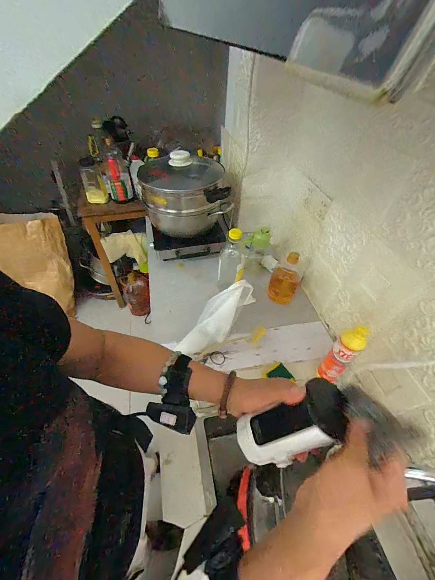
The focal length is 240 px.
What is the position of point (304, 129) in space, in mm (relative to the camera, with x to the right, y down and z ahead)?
(300, -557, 840)

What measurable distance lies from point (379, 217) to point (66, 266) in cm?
162.0

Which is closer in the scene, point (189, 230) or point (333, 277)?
point (333, 277)

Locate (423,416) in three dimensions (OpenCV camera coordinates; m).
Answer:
(0.447, 0.274, 0.526)

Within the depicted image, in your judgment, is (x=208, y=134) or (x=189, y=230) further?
(x=208, y=134)

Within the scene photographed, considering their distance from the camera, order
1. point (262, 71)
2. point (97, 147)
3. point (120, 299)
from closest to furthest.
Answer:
point (262, 71) → point (97, 147) → point (120, 299)

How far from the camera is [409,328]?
53.6 cm

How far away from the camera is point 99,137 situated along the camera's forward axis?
1.195 metres

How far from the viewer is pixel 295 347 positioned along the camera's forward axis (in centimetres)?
75.6

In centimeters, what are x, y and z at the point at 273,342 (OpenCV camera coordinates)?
(17.6, 16.4, 76.4)

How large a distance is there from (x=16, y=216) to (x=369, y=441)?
5.304 ft

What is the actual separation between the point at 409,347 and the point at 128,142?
1420 millimetres

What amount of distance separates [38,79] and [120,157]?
67.0cm

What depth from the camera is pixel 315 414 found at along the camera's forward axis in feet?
0.886

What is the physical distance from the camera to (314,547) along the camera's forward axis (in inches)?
7.88

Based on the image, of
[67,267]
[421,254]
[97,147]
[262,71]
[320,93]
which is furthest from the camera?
[67,267]

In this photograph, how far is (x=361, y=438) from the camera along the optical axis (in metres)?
0.243

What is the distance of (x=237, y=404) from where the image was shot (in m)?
0.325

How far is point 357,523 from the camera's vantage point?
208 mm

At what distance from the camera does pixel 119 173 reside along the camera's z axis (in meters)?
1.196

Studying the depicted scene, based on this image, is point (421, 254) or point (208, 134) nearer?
point (421, 254)

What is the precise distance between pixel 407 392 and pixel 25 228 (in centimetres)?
168.9

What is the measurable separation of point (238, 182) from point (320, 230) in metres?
0.409
